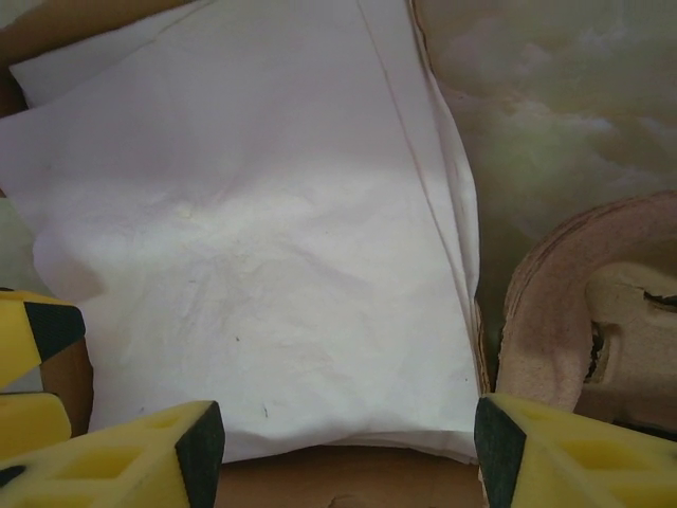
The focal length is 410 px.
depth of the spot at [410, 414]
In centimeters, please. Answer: 15.7
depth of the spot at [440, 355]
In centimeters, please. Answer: 15.2
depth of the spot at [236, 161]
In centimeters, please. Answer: 17.6
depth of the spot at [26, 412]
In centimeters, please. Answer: 10.4
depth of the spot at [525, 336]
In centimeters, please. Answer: 10.8
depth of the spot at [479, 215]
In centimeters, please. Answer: 17.4
